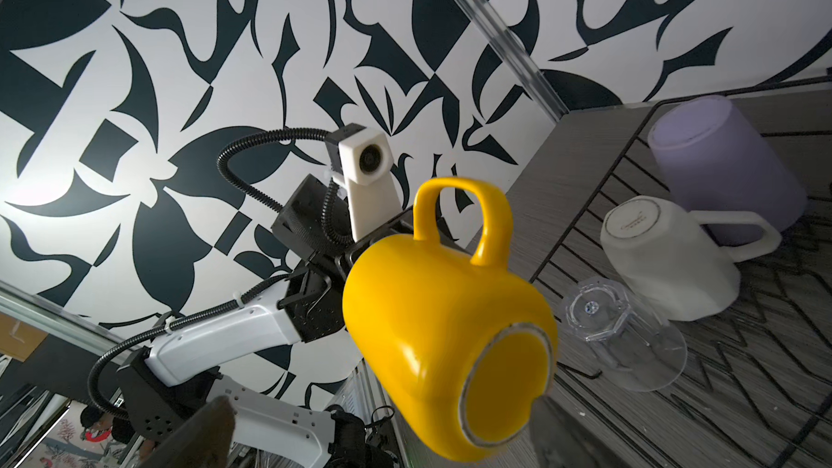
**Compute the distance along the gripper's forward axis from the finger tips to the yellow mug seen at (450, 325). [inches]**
1.2 inches

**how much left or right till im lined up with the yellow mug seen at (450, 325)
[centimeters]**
2.4 centimeters right

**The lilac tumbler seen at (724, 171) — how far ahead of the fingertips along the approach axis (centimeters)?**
20.4 centimeters

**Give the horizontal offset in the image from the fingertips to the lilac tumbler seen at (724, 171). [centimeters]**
29.3 centimeters right

